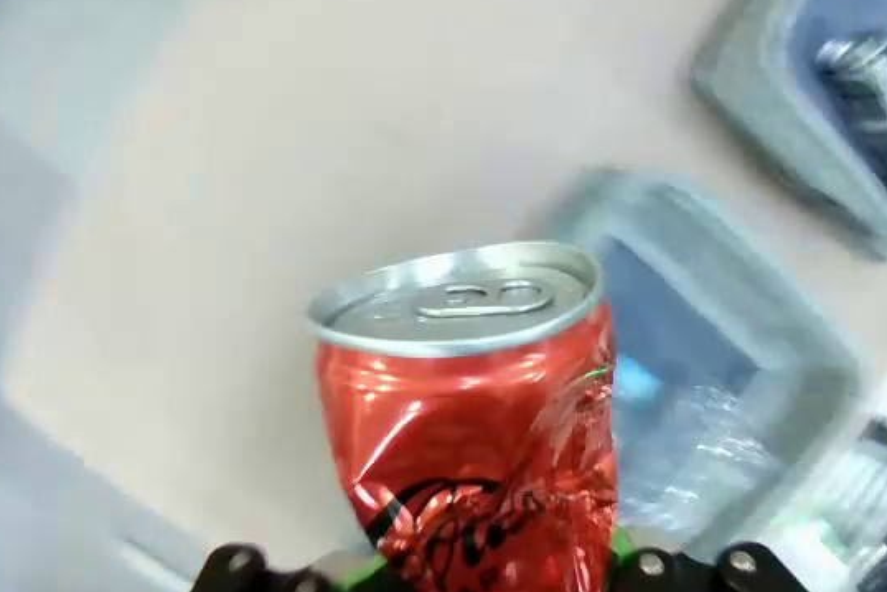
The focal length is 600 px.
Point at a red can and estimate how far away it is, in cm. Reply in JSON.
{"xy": [477, 464], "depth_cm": 9.9}
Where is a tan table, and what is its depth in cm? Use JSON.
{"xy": [366, 152], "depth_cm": 33.8}
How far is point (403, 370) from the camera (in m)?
0.093
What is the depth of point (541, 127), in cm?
34.3
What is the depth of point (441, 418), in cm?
9.5
